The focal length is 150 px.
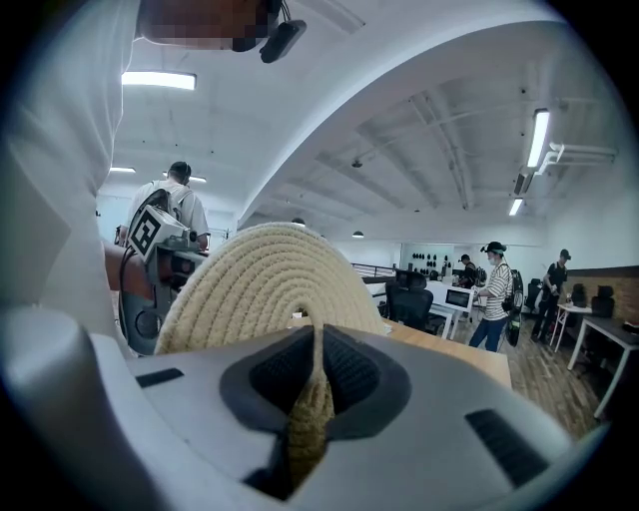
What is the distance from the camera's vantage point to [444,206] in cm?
490.4

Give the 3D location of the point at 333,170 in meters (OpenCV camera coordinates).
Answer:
(0.462, -2.494, 4.102)

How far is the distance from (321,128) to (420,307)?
176.4 centimetres

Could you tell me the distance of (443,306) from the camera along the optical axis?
4.647 ft

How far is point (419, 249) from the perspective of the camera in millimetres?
5929

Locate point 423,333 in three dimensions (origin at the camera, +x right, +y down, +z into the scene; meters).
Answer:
(0.711, 0.536, 0.827)

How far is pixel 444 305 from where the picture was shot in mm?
1405

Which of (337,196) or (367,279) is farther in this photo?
(337,196)

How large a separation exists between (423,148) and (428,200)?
2.961 meters

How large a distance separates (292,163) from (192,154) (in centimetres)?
449.5

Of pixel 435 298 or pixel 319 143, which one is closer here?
pixel 319 143

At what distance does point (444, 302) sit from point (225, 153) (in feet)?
19.158

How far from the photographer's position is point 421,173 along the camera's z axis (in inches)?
134.51

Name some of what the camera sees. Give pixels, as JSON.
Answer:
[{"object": "lid", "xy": [263, 283]}]

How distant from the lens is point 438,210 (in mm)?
5225

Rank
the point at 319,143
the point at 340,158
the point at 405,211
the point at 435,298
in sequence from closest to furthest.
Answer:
the point at 319,143 → the point at 435,298 → the point at 340,158 → the point at 405,211

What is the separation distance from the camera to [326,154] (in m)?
3.448

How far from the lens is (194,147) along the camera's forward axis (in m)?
3.026
